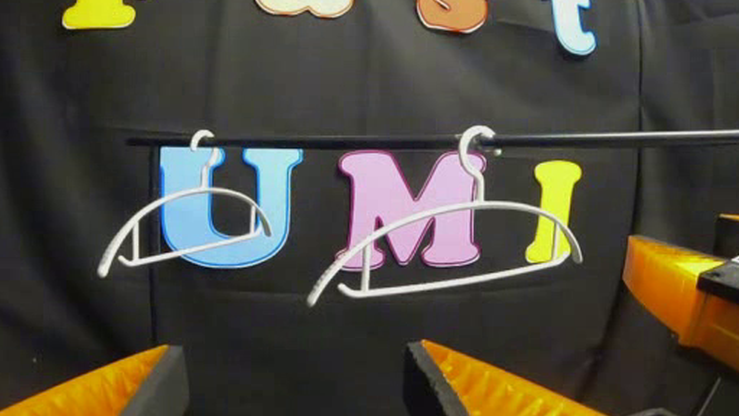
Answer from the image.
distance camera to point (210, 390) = 97.9 centimetres
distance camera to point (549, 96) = 113.1 centimetres
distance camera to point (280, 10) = 94.0 centimetres
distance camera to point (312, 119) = 98.7 centimetres
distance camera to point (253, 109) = 95.3 centimetres
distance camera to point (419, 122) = 101.7 centimetres
